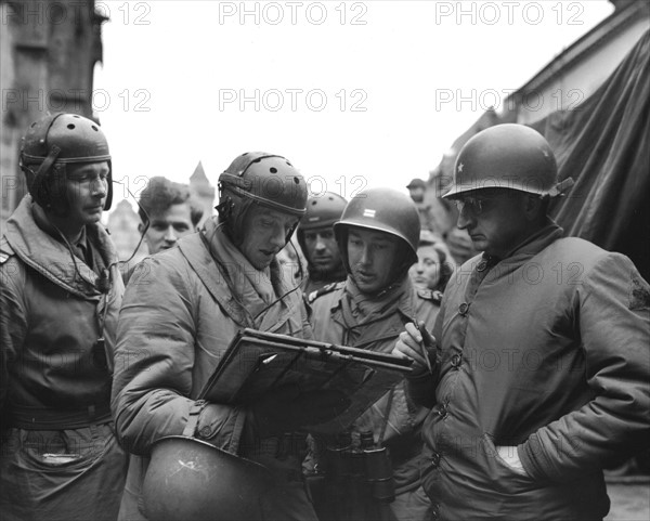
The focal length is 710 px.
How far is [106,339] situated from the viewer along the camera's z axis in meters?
3.71

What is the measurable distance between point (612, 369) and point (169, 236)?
151 inches

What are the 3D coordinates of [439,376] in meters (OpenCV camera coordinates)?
(0.57, 0.57, 3.51)

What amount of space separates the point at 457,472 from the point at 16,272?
2365mm

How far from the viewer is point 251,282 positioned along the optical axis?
328 centimetres

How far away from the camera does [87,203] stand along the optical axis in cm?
383

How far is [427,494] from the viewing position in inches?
136

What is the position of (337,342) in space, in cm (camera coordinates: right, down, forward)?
(8, 51, 438)

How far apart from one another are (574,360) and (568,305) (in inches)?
9.2

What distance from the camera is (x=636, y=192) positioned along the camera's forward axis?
4.75 meters

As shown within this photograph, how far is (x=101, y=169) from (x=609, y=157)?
3.36m

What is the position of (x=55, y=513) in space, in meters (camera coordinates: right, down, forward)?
(-1.36, 1.28, 3.58)

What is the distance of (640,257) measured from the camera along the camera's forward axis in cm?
503

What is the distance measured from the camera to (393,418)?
161 inches

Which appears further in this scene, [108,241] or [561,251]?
[108,241]

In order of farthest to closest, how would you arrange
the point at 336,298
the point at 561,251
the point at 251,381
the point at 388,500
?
the point at 336,298 > the point at 388,500 > the point at 561,251 > the point at 251,381

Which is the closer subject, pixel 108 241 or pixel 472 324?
pixel 472 324

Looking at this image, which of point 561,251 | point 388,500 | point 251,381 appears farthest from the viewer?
point 388,500

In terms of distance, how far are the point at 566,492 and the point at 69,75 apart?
2189 centimetres

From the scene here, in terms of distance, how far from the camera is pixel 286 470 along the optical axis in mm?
3209

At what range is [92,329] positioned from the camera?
148 inches

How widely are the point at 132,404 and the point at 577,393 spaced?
73.1 inches

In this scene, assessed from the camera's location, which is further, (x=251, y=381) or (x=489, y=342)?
(x=489, y=342)
